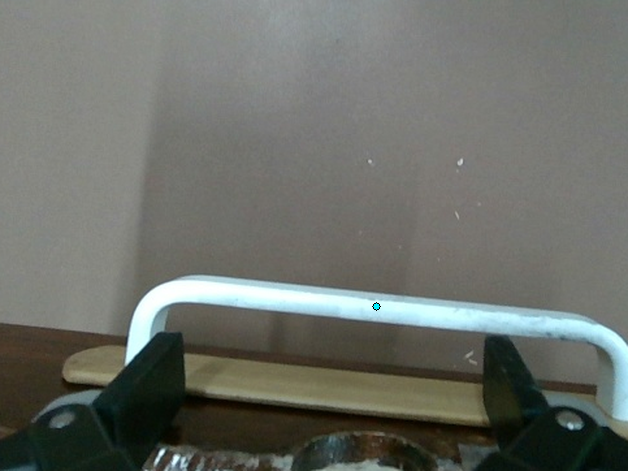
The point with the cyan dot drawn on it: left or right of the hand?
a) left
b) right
b
